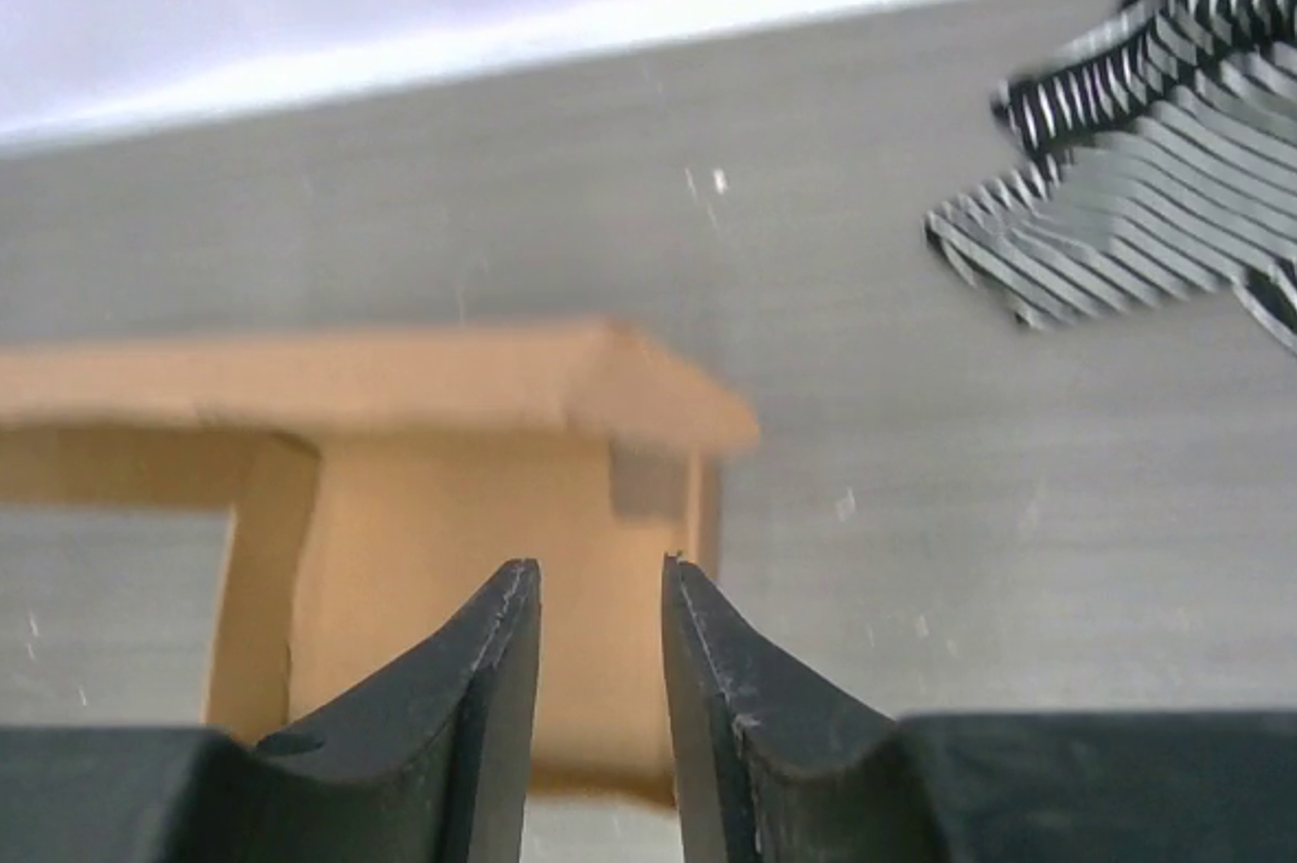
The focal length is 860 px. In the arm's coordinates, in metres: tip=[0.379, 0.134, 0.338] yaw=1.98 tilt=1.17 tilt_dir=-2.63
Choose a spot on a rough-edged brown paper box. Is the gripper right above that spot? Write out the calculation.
Rough-edged brown paper box: pixel (386, 465)
Spot straight below the gripper: (746, 669)
Gap right in the image ≈ -0.214 m
Gap up in the image ≈ 0.125 m
Image right, in the arm's axes = (cos(yaw), sin(yaw)) = (cos(1.98), sin(1.98)) = (-0.398, 0.917)
Image up, in the arm's axes = (-sin(yaw), cos(yaw)) = (-0.917, -0.398)
Move = gap right × image right + gap up × image up = -0.214 × (-0.398, 0.917) + 0.125 × (-0.917, -0.398) = (-0.029, -0.246) m
Target = tip + move = (0.379, 0.134) + (-0.029, -0.246) = (0.350, -0.112) m
Distance to move = √((-0.029)² + (-0.246)²) = 0.248 m
Lined up (within 0.02 m)? 0.248 ≥ 0.02, so no
